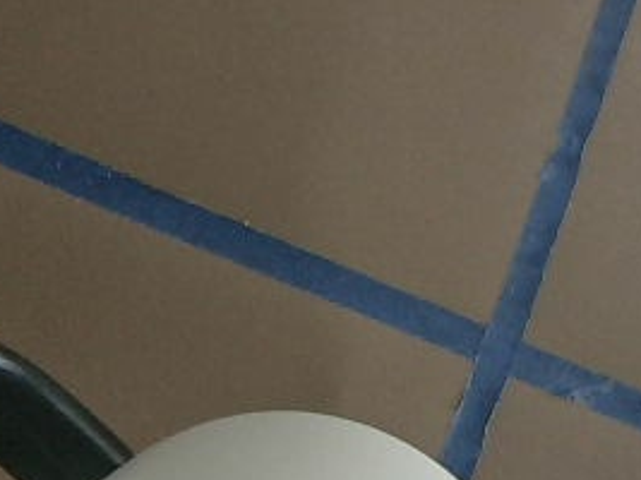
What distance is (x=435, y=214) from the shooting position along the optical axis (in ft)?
0.970

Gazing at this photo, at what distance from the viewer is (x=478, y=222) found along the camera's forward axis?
0.297 metres

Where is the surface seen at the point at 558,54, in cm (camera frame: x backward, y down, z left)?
(-30.6, -5.2, -6.6)

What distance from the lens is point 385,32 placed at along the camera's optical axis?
29.9 centimetres

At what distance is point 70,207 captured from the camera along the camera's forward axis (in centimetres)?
28.1

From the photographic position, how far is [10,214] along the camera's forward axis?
0.914 feet

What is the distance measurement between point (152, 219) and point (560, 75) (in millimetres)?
117

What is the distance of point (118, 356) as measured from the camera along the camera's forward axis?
0.279 metres

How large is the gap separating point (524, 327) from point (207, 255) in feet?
0.280

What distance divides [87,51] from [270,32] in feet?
0.150

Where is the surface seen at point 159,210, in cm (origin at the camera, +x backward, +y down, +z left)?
(-28.4, -0.8, 3.9)

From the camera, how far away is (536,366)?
0.970ft

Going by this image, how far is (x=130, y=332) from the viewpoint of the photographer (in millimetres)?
280

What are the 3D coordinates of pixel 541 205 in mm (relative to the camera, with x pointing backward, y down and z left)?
(-301, -9, -60)

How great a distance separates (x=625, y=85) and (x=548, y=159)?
0.033m

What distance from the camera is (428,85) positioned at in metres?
0.299

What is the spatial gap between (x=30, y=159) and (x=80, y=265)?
2.8cm

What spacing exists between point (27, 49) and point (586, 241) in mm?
153
